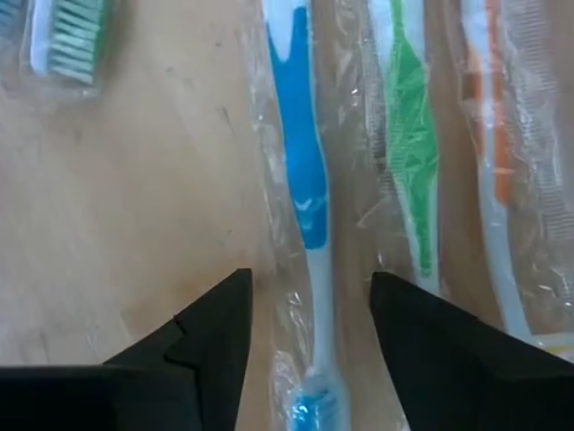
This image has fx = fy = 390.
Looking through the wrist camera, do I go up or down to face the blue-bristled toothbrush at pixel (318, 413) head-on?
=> down
